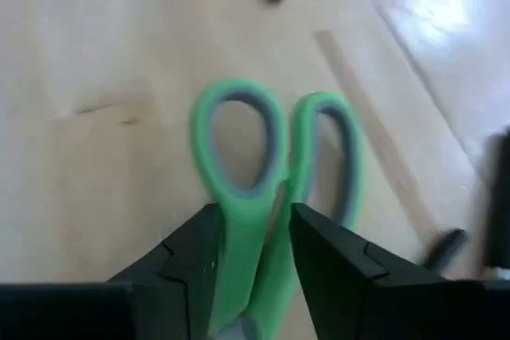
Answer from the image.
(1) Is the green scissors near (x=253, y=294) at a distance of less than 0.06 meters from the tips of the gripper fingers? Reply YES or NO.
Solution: YES
